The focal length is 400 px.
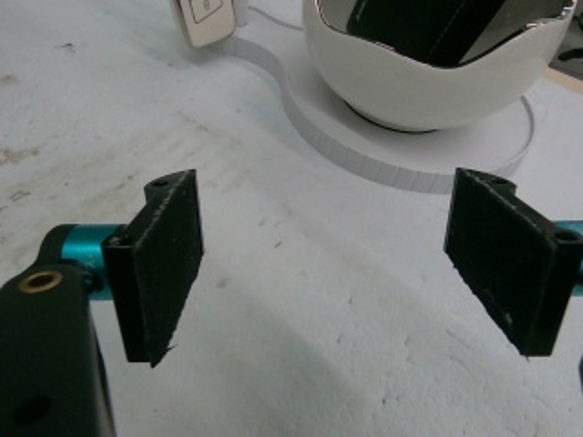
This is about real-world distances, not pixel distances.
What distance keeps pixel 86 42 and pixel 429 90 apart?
0.802 feet

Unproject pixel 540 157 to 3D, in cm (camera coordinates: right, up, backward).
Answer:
(16.1, 4.0, -25.4)

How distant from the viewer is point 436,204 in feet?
0.708

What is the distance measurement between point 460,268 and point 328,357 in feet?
0.224

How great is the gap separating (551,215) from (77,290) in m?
0.239

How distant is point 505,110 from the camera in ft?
0.855

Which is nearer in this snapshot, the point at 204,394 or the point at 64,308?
the point at 64,308

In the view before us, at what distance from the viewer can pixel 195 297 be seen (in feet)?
0.544

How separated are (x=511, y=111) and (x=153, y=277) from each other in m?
0.262

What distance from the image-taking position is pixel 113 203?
0.193m

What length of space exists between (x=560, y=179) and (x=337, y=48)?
16.4 centimetres

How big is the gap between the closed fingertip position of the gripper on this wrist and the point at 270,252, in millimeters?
75

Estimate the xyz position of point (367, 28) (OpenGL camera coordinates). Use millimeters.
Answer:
(41, 103, -213)

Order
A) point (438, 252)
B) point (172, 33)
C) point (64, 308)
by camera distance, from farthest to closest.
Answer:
point (172, 33), point (438, 252), point (64, 308)

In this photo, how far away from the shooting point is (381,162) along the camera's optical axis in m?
0.215

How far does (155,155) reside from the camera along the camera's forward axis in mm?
217

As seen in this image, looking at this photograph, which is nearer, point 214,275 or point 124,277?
point 124,277

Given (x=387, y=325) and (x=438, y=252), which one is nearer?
(x=387, y=325)

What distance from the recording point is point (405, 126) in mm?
215

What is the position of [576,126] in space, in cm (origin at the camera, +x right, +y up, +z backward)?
(20.6, 6.7, -28.3)

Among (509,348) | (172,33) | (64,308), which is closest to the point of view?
(64,308)

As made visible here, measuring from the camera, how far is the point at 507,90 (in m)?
0.184

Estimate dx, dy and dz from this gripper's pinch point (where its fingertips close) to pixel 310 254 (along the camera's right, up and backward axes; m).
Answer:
(0.000, -0.010, -0.074)

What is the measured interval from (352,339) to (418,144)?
12.2 cm

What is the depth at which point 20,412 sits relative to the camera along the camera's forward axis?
0.156 ft

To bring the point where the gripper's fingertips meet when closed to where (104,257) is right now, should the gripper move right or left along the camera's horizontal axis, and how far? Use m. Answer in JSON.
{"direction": "left", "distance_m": 0.045}

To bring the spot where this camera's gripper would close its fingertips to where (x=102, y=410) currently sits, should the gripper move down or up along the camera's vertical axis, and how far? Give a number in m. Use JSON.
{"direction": "down", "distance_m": 0.018}
